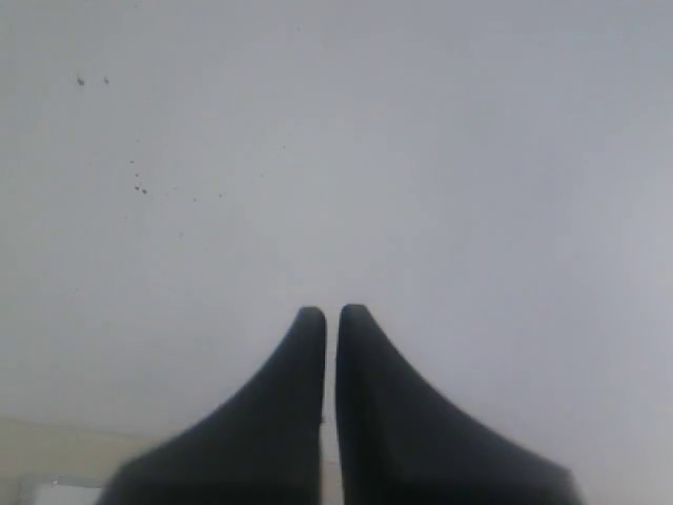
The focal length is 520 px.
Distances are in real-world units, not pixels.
Distance between pixel (364, 184) and pixel (475, 360) please
Answer: roughly 327 mm
Pixel (147, 157) to pixel (39, 471), how far?
Answer: roughly 378 mm
Camera distance of pixel (475, 360)?
Answer: roughly 783 mm
What is the depth value of pixel (340, 183)?
Answer: roughly 676 mm
